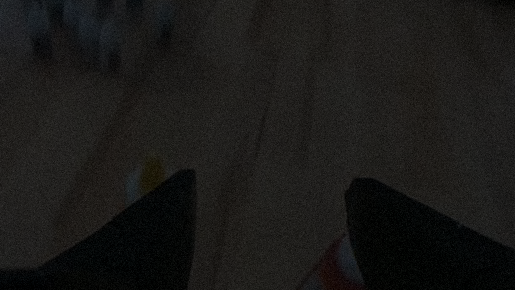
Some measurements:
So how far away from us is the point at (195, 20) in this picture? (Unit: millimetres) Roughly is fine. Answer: roughly 439 mm
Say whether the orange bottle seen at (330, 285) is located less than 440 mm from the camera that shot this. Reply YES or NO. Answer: YES
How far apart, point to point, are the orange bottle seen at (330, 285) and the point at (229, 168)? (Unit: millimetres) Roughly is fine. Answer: roughly 132 mm
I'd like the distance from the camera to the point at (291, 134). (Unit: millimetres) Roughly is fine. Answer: roughly 371 mm
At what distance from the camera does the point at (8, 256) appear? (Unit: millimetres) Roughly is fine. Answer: roughly 257 mm
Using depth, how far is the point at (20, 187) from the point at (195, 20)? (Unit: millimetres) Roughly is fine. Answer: roughly 248 mm
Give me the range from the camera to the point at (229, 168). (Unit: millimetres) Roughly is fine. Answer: roughly 335 mm
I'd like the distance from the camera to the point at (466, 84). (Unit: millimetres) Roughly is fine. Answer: roughly 468 mm
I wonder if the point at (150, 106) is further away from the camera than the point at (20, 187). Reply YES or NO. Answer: YES
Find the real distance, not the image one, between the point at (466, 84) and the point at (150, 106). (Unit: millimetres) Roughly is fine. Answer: roughly 352 mm
